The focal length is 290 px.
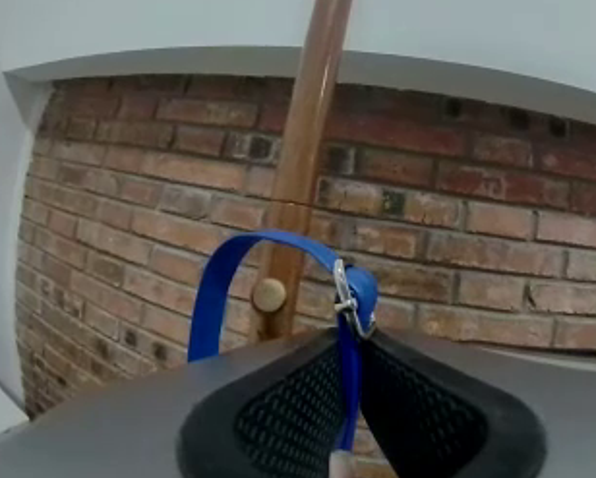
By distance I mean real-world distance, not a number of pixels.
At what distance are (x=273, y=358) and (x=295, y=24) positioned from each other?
38.0 centimetres

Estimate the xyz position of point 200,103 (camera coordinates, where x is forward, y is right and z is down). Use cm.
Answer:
(51.9, -19.5, -25.2)

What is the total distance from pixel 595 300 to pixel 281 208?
539 mm

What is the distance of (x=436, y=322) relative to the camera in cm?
42.2

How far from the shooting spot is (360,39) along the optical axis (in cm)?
29.3

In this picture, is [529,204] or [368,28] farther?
[529,204]

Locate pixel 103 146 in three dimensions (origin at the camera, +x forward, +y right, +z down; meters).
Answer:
(0.594, -0.443, -0.190)

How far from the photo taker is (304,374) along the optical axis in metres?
0.090

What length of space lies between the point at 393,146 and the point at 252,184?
0.803ft

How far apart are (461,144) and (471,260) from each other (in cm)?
18.7

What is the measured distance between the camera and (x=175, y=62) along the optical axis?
423mm

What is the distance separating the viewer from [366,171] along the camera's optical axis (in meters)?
0.441

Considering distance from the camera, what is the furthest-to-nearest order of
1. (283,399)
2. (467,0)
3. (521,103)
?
(521,103), (467,0), (283,399)

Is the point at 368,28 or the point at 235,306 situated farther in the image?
the point at 235,306

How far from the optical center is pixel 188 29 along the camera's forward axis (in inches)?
14.04

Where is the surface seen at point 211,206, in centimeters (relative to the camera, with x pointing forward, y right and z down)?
(51.8, -15.3, -5.6)

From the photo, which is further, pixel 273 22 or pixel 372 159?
pixel 372 159

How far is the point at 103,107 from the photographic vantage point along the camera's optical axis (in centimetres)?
59.6

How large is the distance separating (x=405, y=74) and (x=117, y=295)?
26.37 inches

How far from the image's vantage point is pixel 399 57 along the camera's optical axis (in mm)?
286

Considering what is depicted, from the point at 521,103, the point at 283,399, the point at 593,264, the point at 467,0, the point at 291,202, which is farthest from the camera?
the point at 593,264

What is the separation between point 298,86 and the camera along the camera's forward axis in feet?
0.650

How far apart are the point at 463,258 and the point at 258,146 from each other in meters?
0.386
